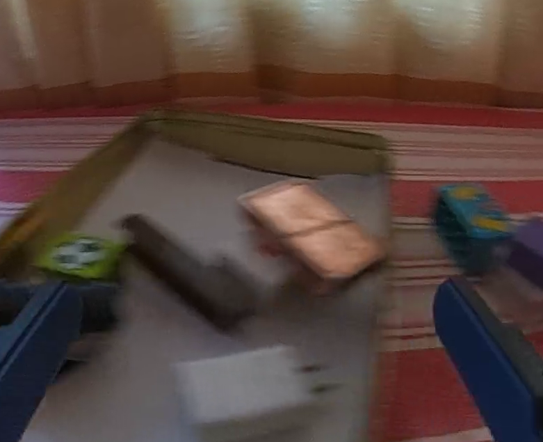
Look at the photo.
Operator: What depth would a depth sensor at the camera report for pixel (x=96, y=302)? Tell me briefly.
Robot: The depth is 17.6 cm.
Operator: What's the depth to pixel (x=227, y=299)? Tell me briefly.
Robot: Pixel (x=227, y=299) sits about 20.4 cm away.
Operator: Find the difference in distance from the camera, pixel (x=441, y=16) versus pixel (x=273, y=166). Tell me briefly.
Robot: Roughly 8.6 cm.
Operator: camera distance: pixel (x=7, y=314) less than pixel (x=263, y=204)?
Robot: Yes.
